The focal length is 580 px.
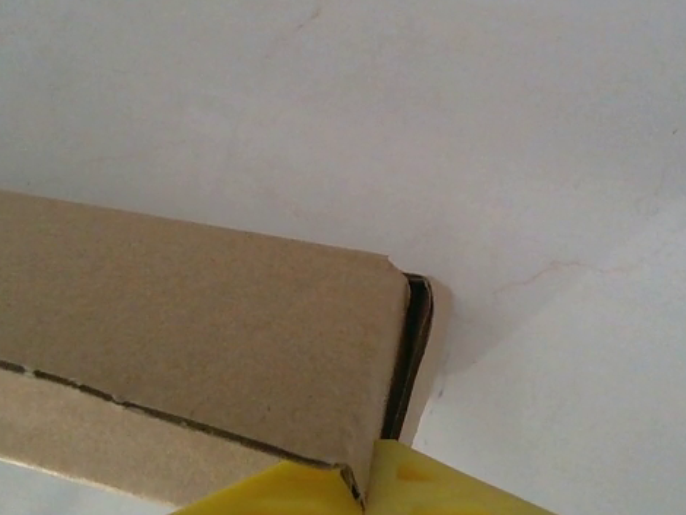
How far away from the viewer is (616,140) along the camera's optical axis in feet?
0.810

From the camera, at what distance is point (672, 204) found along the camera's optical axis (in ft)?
0.788

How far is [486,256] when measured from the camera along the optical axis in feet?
0.836

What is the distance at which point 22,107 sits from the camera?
12.21 inches

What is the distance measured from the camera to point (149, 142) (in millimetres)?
293

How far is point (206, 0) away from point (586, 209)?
21.0 centimetres

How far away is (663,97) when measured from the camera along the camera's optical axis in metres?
0.244

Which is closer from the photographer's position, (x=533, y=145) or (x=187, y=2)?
(x=533, y=145)

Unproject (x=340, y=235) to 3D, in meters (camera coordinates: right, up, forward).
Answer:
(-0.001, 0.010, 0.270)

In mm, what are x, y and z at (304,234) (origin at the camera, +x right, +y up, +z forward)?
(-18, 11, 273)

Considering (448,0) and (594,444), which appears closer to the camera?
(594,444)

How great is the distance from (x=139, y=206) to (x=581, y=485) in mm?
245

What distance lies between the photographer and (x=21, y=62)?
1.024 ft

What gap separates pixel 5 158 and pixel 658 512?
0.360m

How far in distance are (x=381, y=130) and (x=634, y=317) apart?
0.139 m

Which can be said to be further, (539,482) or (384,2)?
(384,2)

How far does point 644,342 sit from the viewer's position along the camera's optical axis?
23.9 cm
